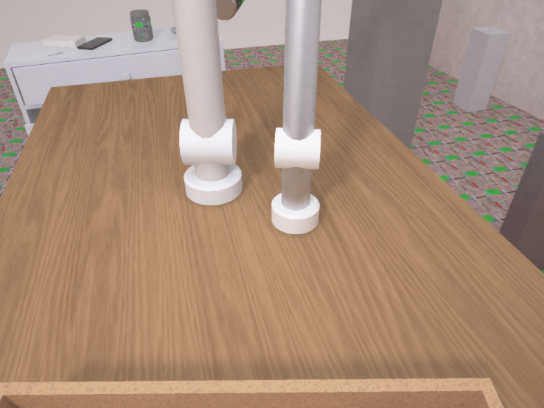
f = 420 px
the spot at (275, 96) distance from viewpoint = 101.1 centimeters
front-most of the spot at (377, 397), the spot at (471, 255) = The spot at (377, 397)
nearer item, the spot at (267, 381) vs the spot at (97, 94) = The spot at (267, 381)
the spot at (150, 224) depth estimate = 61.9 centimeters
